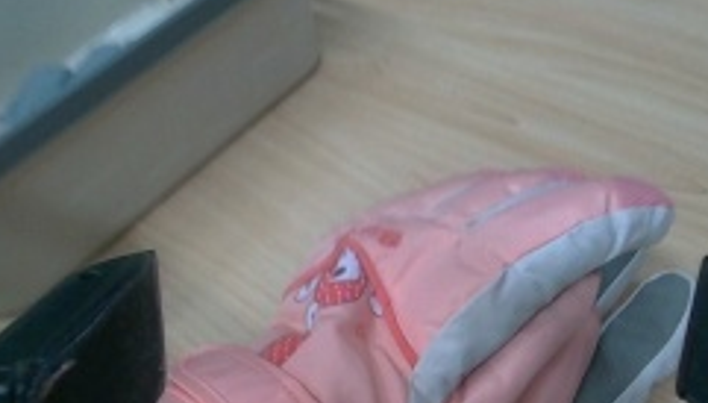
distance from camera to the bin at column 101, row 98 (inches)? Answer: 11.3 in.
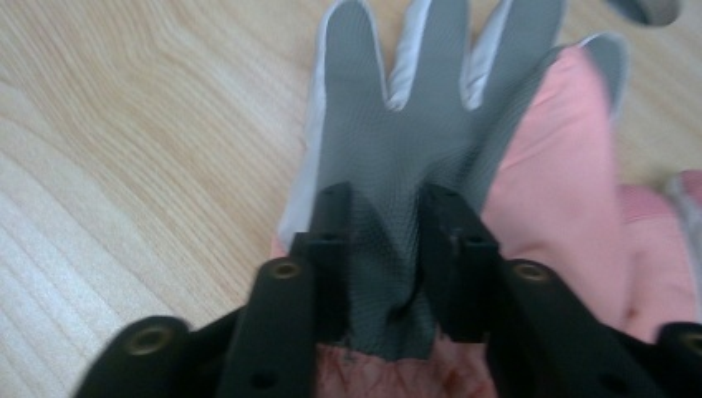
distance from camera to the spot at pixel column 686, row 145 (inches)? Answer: 6.4 in.
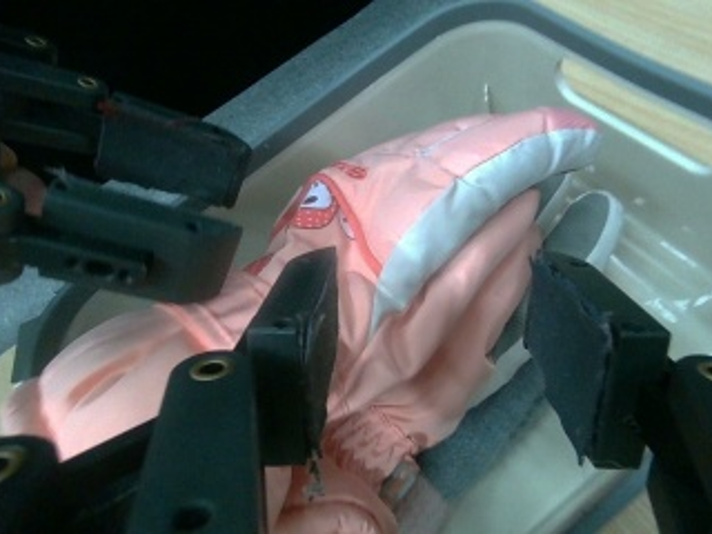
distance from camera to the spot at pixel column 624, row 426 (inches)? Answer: 2.9 in.
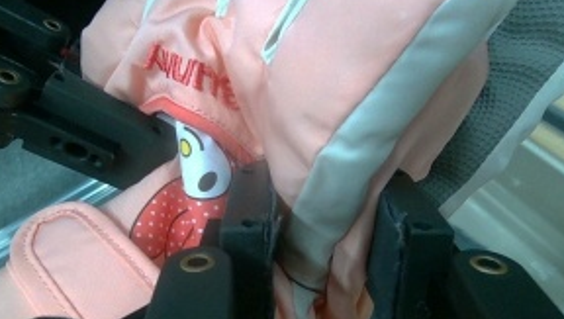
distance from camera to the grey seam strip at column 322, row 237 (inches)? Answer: 3.6 in.
